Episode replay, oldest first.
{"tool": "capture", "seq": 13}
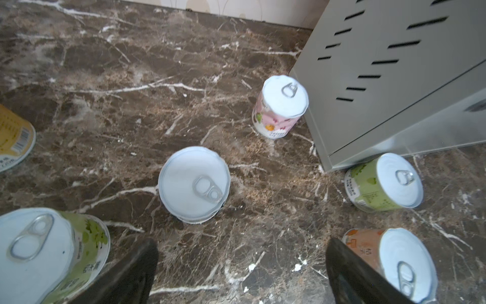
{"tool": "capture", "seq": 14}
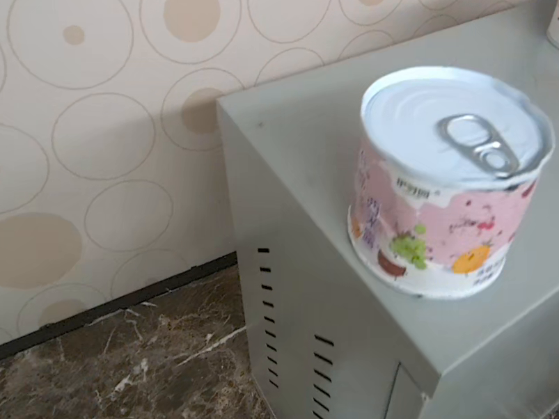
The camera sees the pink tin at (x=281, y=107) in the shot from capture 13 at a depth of 0.248 meters.
